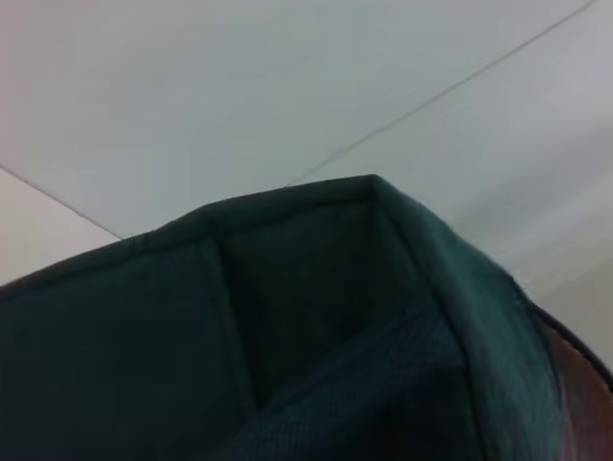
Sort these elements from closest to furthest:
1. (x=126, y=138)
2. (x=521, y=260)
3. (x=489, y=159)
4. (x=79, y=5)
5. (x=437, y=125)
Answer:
(x=79, y=5) → (x=126, y=138) → (x=437, y=125) → (x=489, y=159) → (x=521, y=260)

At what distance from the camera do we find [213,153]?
0.584 meters

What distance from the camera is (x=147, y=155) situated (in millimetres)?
551

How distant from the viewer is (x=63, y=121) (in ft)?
1.582

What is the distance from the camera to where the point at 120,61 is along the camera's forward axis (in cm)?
45.7

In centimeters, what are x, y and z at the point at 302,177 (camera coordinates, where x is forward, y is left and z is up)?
(67.8, 0.4, 5.0)

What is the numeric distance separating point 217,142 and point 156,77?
10.0 centimetres

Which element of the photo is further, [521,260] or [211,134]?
[521,260]

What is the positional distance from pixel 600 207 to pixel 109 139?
91.2 cm

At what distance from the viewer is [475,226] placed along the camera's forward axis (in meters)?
0.998

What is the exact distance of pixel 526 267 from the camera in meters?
1.311

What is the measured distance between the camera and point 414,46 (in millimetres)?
578

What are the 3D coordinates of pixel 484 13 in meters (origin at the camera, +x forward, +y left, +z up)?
(0.581, -0.143, 0.174)

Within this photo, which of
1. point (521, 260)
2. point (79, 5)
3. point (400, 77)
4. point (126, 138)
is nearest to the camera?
point (79, 5)

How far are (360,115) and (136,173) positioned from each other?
0.199 meters

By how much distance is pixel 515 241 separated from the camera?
114.0cm

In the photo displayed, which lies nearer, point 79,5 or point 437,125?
point 79,5

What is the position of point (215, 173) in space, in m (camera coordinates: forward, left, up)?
(0.611, 0.077, 0.048)

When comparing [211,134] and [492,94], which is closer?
[211,134]

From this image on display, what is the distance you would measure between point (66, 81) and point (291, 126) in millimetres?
200

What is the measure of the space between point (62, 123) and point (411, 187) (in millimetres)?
423

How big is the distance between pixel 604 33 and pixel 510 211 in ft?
1.164

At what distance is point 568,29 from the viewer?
2.154 ft
